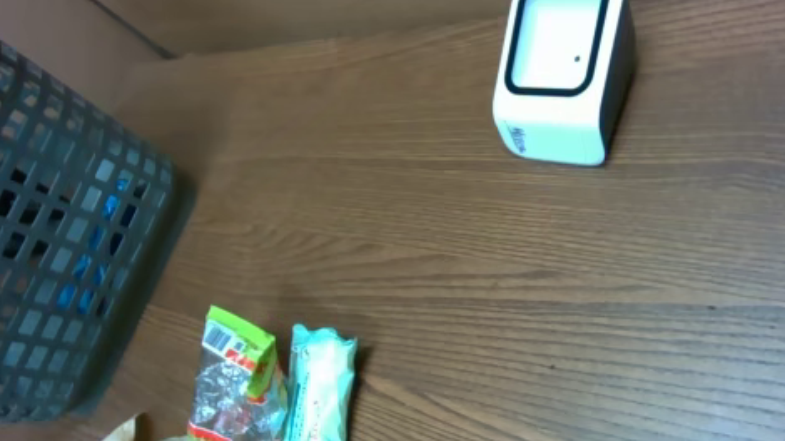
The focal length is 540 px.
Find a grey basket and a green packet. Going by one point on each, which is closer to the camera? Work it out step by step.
Grey basket: pixel (49, 212), depth ≈ 55.2 cm
Green packet: pixel (241, 393), depth ≈ 46.6 cm
Compare the depths: 46.6 < 55.2
Closer: green packet
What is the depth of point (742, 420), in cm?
33.5
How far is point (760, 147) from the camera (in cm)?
37.9
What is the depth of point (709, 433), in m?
0.342
